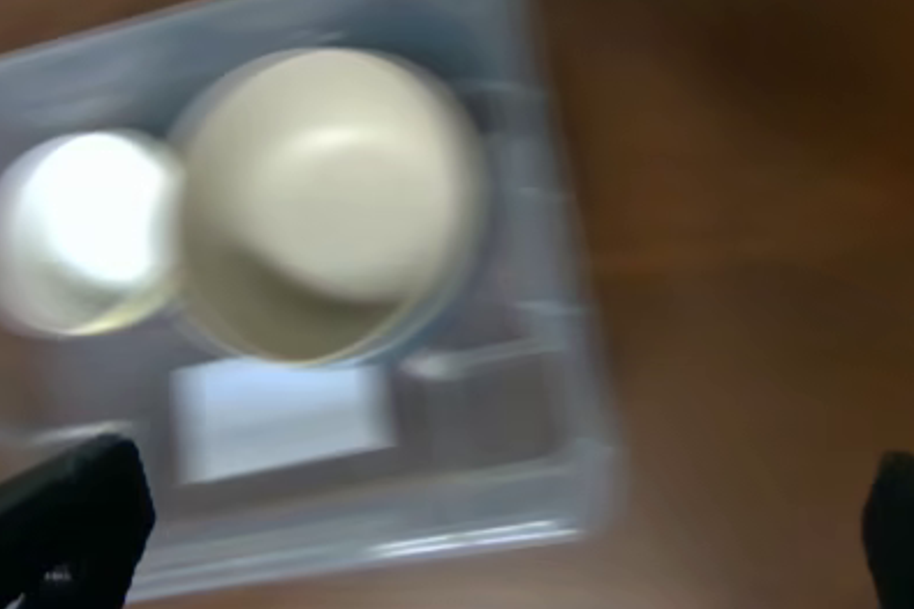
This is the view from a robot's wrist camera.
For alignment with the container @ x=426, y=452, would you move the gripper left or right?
left
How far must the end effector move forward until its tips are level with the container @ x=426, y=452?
27.4 centimetres
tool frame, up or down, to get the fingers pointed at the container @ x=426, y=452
down
